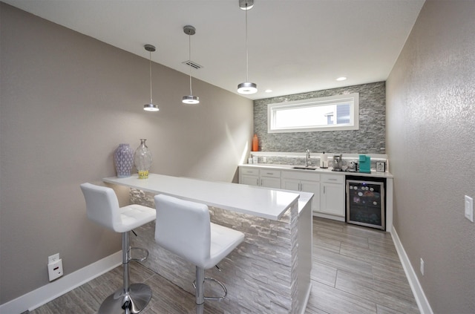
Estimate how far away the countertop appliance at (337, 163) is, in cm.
376.0
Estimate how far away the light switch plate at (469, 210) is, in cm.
100.4
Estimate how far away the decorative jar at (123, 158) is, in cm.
228.3
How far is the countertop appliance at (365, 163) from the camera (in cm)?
338.1
